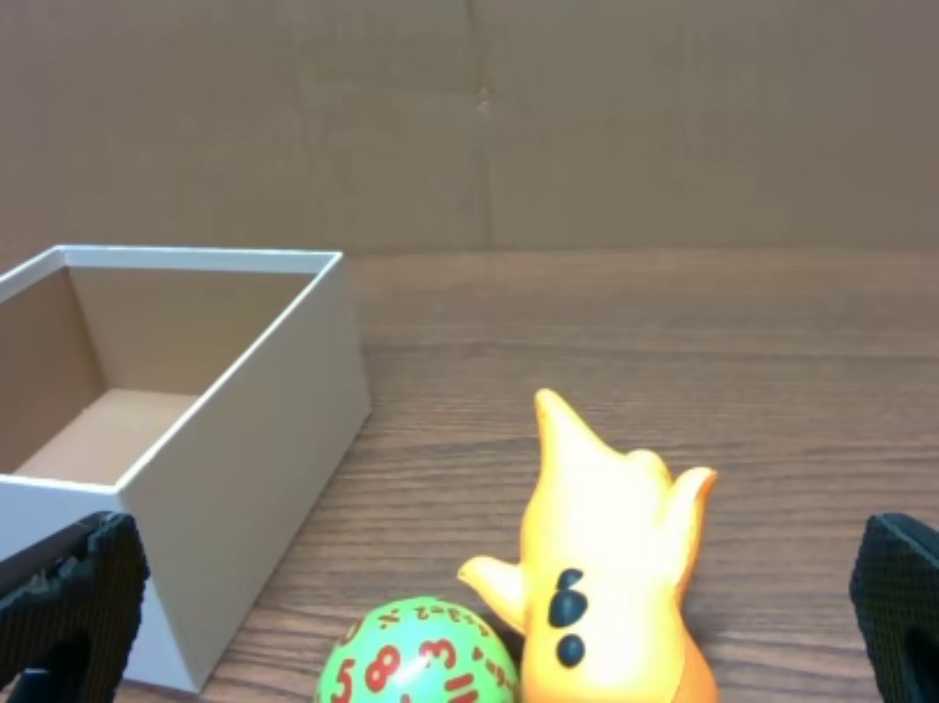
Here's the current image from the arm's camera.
Q: Is the green numbered ball further left than the gripper is?
A: Yes.
Q: Is it an upward or downward move in the gripper's image to point at the yellow toy?
A: Down from the camera's view.
Q: What is the forward (approach-axis) distance from the jaw tips to the green numbered ball (centimeters)? A rough figure will do.
A: 8 cm or so.
Q: The gripper must shift which way to line up with the yellow toy, left or right?
A: Right!
Q: How much up-down offset separates the green numbered ball from the TCP's approach line in the tool frame (centimeters)? A rough figure will do.
A: Shift 12 cm down to line up.
Q: Report the distance the yellow toy lies ahead of the fingertips along the gripper's heading. (Unit: centimeters) A rough figure will do.
A: 10 cm more.
